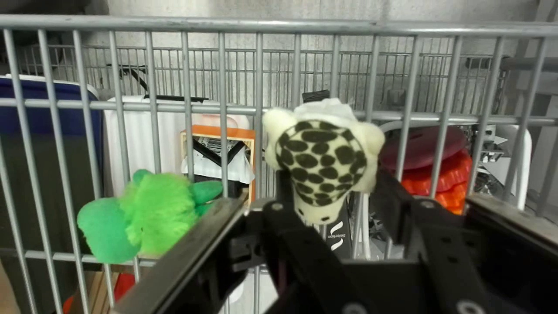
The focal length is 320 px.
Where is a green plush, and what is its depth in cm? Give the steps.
Pixel: (130, 225)
Edges: (91, 251), (193, 183)
Span in the image = sqrt((193 - 91)^2 + (251 - 183)^2) = 123 px
Real span ≈ 6.5 cm
Depth = focal length * real span / span in the image = 320 * 6.5 / 123 = 16.9 cm
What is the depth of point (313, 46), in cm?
83.0
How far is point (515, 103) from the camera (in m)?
0.708
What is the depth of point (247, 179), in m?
0.571
